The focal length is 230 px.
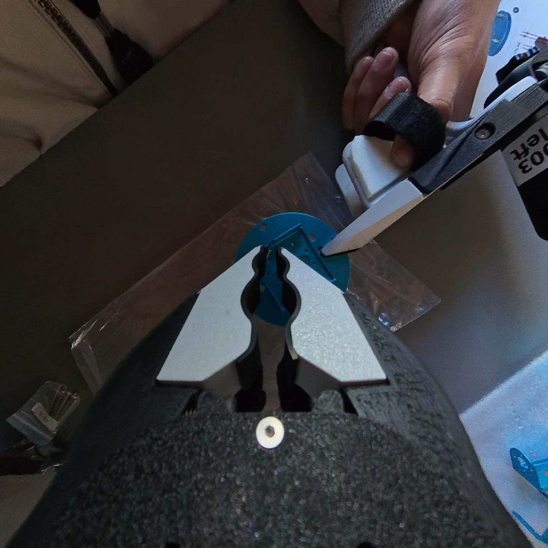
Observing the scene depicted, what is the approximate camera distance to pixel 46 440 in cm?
21.5

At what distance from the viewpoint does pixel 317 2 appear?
18.9 centimetres

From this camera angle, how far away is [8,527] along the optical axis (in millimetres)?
227

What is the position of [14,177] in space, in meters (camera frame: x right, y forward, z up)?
(-0.248, 0.220, 0.092)

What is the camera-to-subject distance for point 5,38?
0.148m

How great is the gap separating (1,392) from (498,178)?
1.688ft

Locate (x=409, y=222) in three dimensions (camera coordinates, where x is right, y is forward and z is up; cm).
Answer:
(12.7, 21.5, 4.8)

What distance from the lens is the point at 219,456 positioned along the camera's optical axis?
0.046 meters

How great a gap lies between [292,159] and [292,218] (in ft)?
0.283

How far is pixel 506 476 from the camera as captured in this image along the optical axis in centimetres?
21.3

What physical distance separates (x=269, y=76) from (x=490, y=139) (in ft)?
0.622

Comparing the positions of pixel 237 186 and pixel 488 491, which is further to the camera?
pixel 237 186

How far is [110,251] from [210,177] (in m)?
0.118

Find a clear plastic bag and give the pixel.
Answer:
[385,284]

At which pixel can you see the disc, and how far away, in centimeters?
(281,228), 16.3 centimeters

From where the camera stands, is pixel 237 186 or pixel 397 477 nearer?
pixel 397 477

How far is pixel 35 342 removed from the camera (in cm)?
22.2

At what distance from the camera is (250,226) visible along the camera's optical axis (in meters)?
0.217

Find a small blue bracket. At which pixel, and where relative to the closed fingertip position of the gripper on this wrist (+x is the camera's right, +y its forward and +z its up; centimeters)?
(308,252), offset (2.5, 0.8, 0.0)
